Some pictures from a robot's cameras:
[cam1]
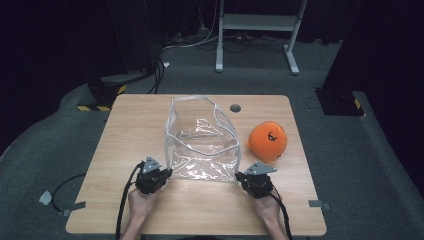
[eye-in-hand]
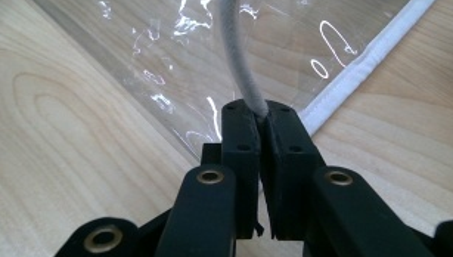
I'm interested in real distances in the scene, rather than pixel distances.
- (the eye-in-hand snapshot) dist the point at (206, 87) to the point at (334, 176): 102mm
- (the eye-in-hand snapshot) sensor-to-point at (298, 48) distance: 176mm
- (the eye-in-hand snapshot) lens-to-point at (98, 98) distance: 163mm
